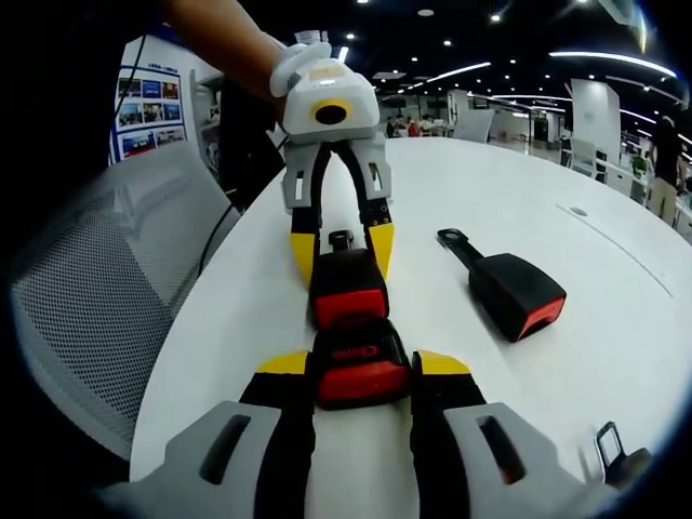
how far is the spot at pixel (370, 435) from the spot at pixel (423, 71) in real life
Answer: 275.9 inches
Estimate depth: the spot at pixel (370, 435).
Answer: 3.5 inches
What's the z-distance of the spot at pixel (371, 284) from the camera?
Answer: 5.7 inches
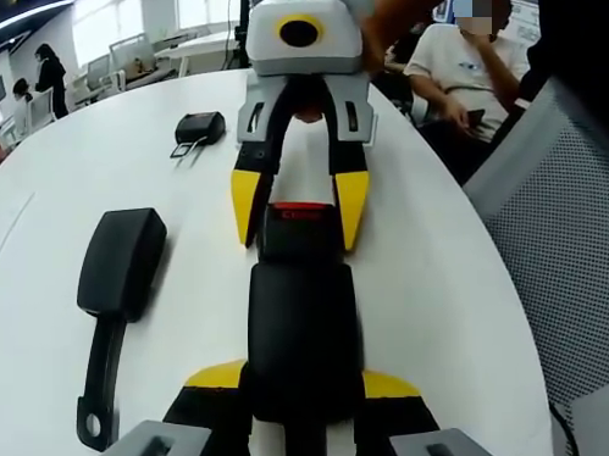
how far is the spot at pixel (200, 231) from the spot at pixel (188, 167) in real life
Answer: 3.6 inches
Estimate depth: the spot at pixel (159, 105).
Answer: 14.9 inches
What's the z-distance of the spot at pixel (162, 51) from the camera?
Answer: 59.1 inches
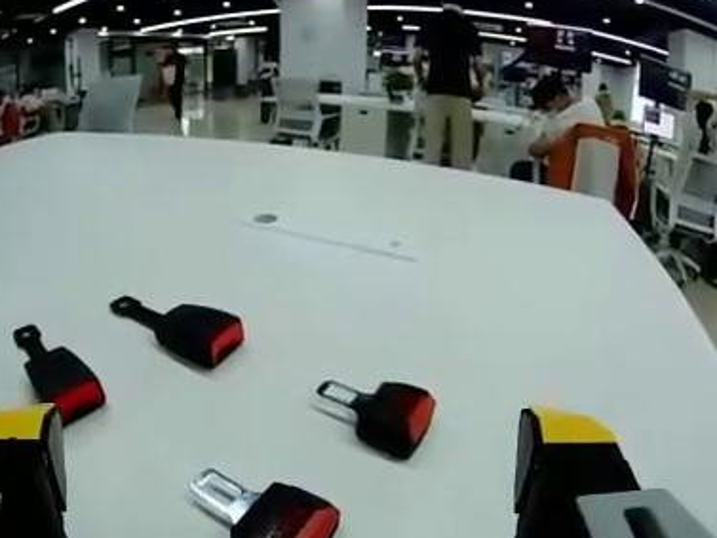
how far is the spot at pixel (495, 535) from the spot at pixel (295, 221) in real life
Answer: 22.0 inches
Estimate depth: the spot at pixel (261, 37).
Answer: 208.8 inches
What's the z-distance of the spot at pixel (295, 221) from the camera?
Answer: 26.2 inches
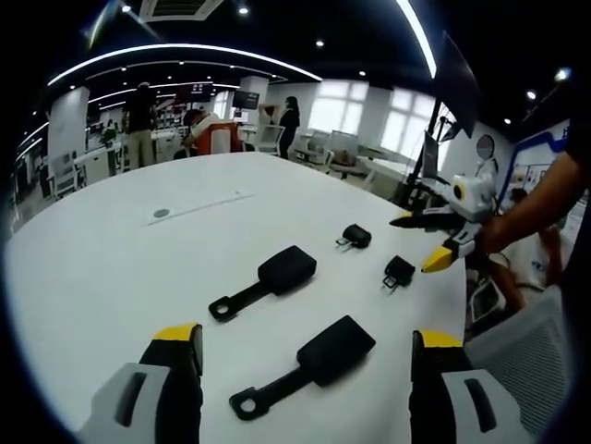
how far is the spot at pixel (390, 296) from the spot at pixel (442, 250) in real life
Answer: 4.3 inches
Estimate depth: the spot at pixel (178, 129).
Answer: 77.4 inches
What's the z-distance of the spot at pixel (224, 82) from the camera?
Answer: 167.2 inches
